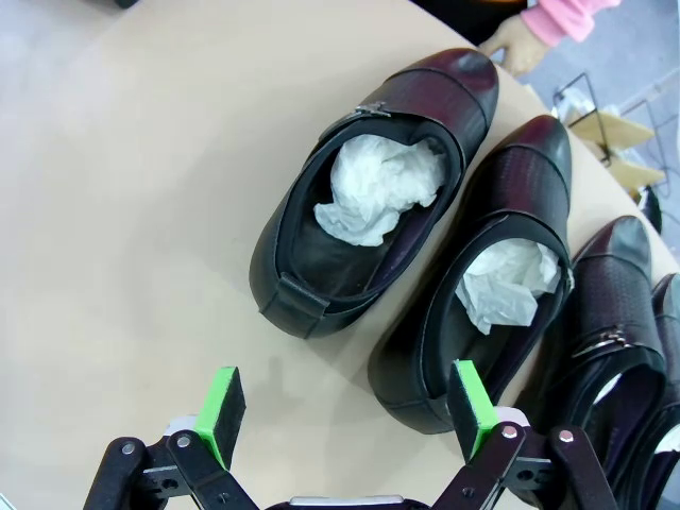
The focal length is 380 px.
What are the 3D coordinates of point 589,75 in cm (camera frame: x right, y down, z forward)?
(123.3, -92.3, 147.3)

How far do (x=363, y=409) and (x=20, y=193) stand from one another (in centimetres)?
31.8

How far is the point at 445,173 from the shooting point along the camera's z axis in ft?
0.705

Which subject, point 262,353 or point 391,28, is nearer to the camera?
point 262,353

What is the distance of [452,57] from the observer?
0.270 metres

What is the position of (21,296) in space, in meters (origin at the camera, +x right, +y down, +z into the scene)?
(-0.244, 0.027, 0.224)

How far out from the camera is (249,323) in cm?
25.1

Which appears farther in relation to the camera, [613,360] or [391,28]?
[391,28]

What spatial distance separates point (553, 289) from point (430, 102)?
0.137 metres

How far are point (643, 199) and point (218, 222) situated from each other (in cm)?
164.8

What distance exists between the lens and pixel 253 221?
0.860 feet

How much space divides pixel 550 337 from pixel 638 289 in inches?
3.35

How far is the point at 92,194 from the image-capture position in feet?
0.804

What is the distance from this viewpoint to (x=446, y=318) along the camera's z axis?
0.188 meters

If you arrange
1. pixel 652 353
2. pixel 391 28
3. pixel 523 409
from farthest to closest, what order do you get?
pixel 391 28 → pixel 523 409 → pixel 652 353

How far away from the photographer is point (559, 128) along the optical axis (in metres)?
0.277

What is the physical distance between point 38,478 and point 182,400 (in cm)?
15.7

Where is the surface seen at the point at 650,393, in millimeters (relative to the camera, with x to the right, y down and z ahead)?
(234, 99, 211)

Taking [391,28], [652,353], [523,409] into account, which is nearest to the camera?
[652,353]

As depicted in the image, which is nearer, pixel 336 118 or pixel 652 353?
pixel 652 353

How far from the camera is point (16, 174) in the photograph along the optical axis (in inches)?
9.24

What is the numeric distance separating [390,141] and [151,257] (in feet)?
0.576

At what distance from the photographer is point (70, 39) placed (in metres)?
0.258
